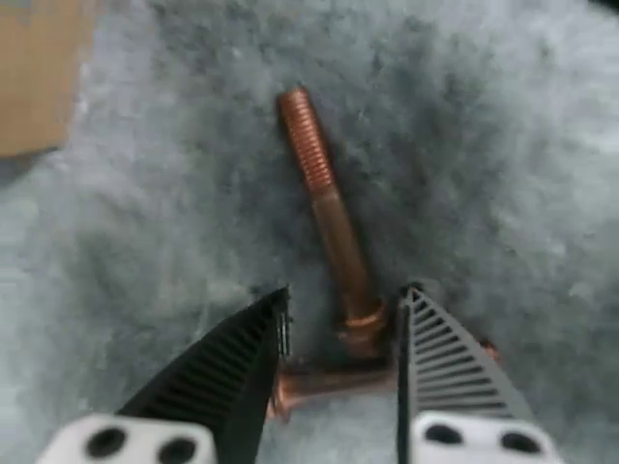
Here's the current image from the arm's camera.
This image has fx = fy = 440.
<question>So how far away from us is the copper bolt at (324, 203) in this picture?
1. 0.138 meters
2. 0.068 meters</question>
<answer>1</answer>
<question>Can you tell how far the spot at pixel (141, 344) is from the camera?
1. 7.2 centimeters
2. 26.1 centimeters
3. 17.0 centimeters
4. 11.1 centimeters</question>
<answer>3</answer>
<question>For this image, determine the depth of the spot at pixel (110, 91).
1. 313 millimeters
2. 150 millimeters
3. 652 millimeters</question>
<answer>2</answer>
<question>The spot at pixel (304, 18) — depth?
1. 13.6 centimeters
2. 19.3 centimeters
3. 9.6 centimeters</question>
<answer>1</answer>
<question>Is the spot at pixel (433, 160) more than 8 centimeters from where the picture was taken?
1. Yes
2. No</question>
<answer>1</answer>
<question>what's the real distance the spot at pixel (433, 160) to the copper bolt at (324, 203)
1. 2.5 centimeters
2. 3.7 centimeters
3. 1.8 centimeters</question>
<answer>2</answer>
